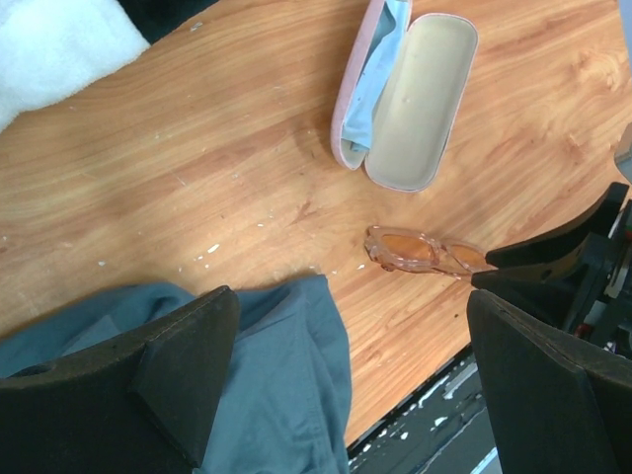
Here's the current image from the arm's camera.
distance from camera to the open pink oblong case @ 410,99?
367 mm

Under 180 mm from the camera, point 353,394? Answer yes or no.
No

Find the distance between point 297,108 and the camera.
333 mm

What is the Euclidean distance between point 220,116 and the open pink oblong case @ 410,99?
164 mm

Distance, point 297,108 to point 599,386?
301 mm

